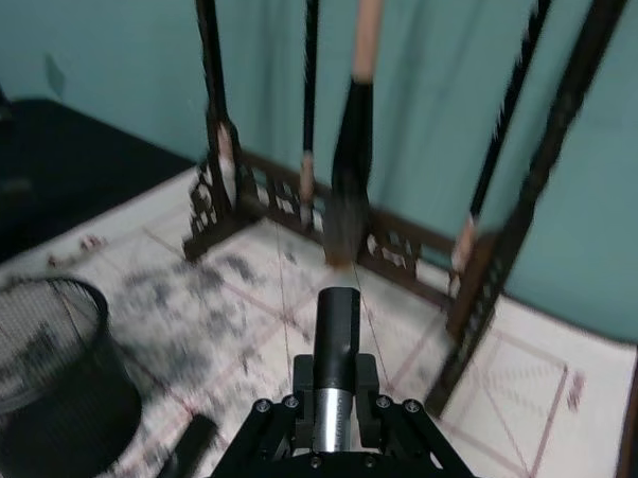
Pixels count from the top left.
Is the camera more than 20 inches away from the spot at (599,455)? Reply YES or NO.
NO
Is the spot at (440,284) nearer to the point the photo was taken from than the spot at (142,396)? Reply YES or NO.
NO
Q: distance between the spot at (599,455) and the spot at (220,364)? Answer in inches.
That's roughly 9.2 inches.
